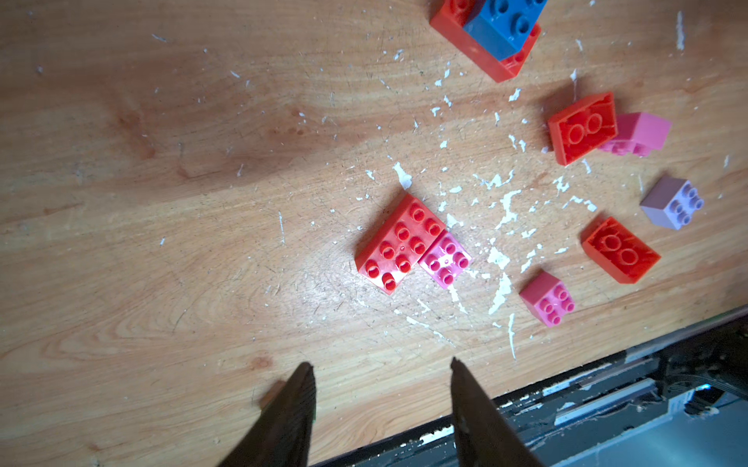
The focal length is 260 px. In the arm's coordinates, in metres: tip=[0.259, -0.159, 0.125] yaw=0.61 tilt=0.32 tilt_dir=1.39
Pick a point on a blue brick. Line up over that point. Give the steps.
Blue brick: pixel (500, 25)
Going straight down, the gripper lands at: (345, 261)
Gap right in the picture ≈ 0.088 m
Gap up in the picture ≈ 0.138 m
Picture right, in the arm's axes = (cos(yaw), sin(yaw)) = (cos(0.61), sin(0.61)) = (0.820, 0.573)
Picture up, in the arm's axes = (-sin(yaw), cos(yaw)) = (-0.573, 0.820)
Move = gap right · picture right + gap up · picture up = 0.088 · (0.820, 0.573) + 0.138 · (-0.573, 0.820) = (-0.007, 0.164) m
Target = tip + move = (0.259, -0.159) + (-0.007, 0.164) = (0.252, 0.005) m
Length of the move = √((-0.007)² + 0.164²) = 0.164 m
Lined up already (within 0.02 m)? 0.164 ≥ 0.02, so no
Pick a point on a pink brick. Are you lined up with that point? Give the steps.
Pink brick: pixel (546, 297)
Going straight down, the gripper lands at: (345, 261)
Gap right in the picture ≈ 0.168 m
Gap up in the picture ≈ -0.039 m
Picture right, in the arm's axes = (cos(yaw), sin(yaw)) = (cos(0.61), sin(0.61)) = (0.820, 0.573)
Picture up, in the arm's axes = (-sin(yaw), cos(yaw)) = (-0.573, 0.820)
Move = gap right · picture right + gap up · picture up = 0.168 · (0.820, 0.573) + (-0.039) · (-0.573, 0.820) = (0.160, 0.064) m
Target = tip + move = (0.259, -0.159) + (0.160, 0.064) = (0.419, -0.095) m
Length of the move = √(0.160² + 0.064²) = 0.172 m
Lined up (within 0.02 m)? 0.172 ≥ 0.02, so no
